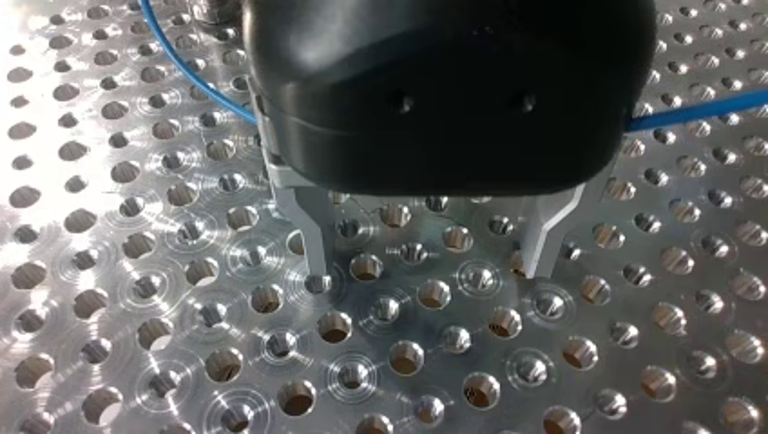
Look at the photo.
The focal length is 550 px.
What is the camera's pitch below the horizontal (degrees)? About 54°.
